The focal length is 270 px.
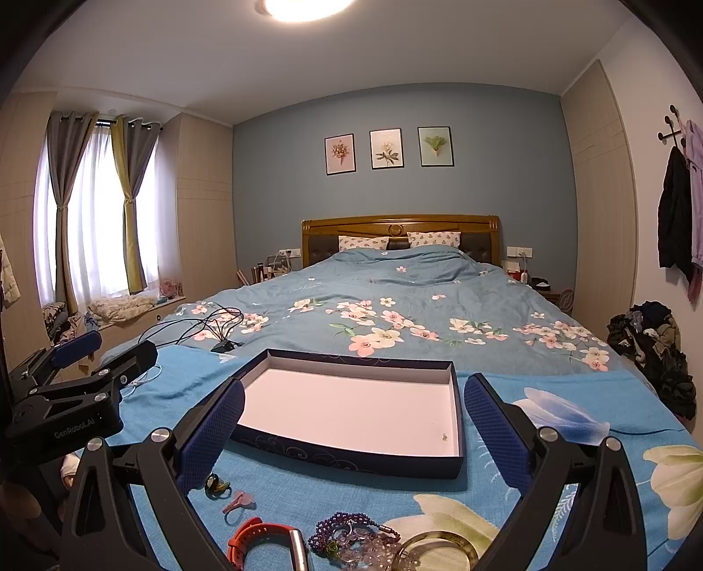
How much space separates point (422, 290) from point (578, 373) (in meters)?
0.90

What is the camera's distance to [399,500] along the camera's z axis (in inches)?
7.21

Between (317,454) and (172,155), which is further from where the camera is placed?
(172,155)

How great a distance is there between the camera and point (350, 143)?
222.4 cm

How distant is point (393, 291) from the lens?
119.7 centimetres

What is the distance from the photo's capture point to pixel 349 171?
230.3 cm

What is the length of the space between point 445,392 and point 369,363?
0.12 meters

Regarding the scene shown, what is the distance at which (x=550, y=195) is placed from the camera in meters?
1.79

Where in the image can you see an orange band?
(259, 543)

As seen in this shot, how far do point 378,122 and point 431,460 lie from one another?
8.646 ft

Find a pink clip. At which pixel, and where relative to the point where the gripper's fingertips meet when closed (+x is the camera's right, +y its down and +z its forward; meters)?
(240, 503), offset (-0.101, 0.140, 0.046)

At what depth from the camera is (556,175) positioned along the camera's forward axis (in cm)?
171.7

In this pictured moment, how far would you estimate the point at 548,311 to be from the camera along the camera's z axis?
87.7cm

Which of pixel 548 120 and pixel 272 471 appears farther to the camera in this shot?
pixel 548 120

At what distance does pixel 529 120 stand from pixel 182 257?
3517 mm

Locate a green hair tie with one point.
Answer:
(216, 483)

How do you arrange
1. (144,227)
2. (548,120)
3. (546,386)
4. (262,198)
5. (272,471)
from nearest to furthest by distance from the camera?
(272,471) < (546,386) < (548,120) < (144,227) < (262,198)

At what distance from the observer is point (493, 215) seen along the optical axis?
2.00 meters

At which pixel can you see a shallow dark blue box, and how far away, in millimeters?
(352,457), 214 millimeters

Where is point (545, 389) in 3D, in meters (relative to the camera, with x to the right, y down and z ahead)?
(0.274, 0.121, 0.300)

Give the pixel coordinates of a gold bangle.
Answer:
(433, 554)

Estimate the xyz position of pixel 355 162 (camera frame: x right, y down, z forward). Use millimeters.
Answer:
(19, -1315, 2266)
